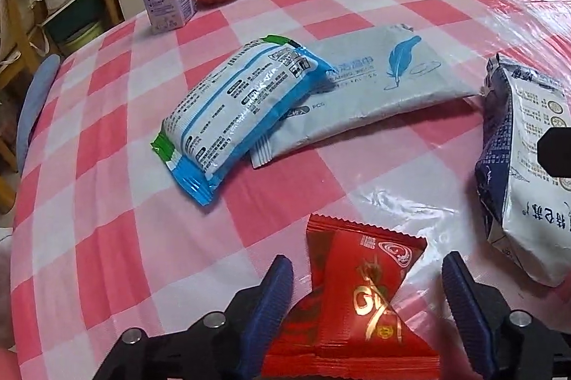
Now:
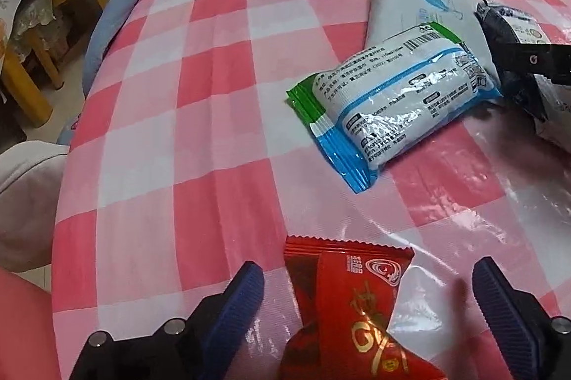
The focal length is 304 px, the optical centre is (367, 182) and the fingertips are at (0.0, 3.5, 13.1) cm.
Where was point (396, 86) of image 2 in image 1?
[217, 100]
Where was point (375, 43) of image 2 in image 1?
[211, 71]
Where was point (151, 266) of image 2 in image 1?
[68, 313]
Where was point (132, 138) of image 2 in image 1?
[50, 211]
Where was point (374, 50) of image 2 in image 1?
[205, 78]
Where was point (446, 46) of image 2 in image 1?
[263, 48]
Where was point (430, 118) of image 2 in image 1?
[251, 115]
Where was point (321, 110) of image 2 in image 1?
[172, 147]
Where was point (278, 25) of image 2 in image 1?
[151, 81]
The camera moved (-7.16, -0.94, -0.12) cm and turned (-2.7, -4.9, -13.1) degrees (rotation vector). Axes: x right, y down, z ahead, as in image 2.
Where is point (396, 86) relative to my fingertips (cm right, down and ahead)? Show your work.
Match in image 1: (217, 100)
Lens distortion: too large to triangulate
Estimated depth ≈ 14.5 cm
Right of the camera = (x - centre x) × depth / focal length = (396 - 367) × 14.5 / 304 = 1.4 cm
Down from the camera = (y - centre y) × depth / focal length = (86 - 182) × 14.5 / 304 = -4.6 cm
From the fingertips = (right, down, depth) - fingertips = (1.4, -4.6, 14.5) - (0.0, 3.5, 13.1) = (1.4, -8.1, 1.4) cm
Between the fingers? no
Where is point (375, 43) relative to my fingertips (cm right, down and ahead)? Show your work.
Match in image 1: (211, 71)
Lens distortion: too large to triangulate
Estimated depth ≈ 18.9 cm
Right of the camera ≈ 0.5 cm
Down from the camera ≈ -9.3 cm
From the fingertips = (right, down, depth) - fingertips = (0.5, -9.3, 18.9) - (0.0, 3.5, 13.1) = (0.5, -12.8, 5.8) cm
Between the fingers? no
